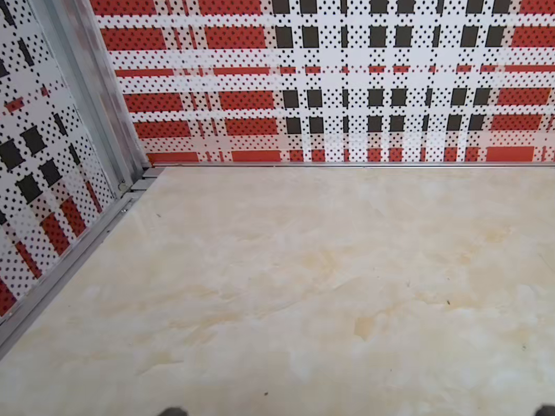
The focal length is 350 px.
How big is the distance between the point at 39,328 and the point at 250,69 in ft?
1.059

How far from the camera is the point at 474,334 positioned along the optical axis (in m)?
0.227

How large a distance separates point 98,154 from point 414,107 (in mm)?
408

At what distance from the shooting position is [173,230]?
0.384 meters

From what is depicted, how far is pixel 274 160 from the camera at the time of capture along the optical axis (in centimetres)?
52.7

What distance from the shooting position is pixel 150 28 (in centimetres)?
46.0

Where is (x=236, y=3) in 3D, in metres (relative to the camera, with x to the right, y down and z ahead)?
(-0.040, -0.213, 0.426)

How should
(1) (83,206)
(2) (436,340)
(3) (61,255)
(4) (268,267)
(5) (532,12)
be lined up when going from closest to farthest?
(2) (436,340), (4) (268,267), (5) (532,12), (3) (61,255), (1) (83,206)

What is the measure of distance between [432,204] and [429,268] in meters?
0.099

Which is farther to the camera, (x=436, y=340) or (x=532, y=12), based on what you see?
(x=532, y=12)

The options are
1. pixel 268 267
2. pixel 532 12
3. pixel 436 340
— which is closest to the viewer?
pixel 436 340

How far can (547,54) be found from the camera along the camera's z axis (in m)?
0.381

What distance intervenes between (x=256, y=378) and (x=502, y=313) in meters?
0.184

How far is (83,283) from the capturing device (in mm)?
340

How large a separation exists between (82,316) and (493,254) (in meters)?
0.342

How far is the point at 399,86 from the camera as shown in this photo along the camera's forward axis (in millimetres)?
440

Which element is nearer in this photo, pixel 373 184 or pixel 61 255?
pixel 373 184

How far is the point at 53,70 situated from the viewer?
1.507ft

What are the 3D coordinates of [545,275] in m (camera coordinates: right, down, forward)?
(0.227, 0.053, 0.256)

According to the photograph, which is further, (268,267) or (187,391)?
(268,267)

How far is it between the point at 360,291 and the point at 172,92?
1.153 feet

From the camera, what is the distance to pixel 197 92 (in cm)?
49.2

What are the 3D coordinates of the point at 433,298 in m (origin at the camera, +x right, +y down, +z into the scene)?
(0.124, 0.067, 0.258)
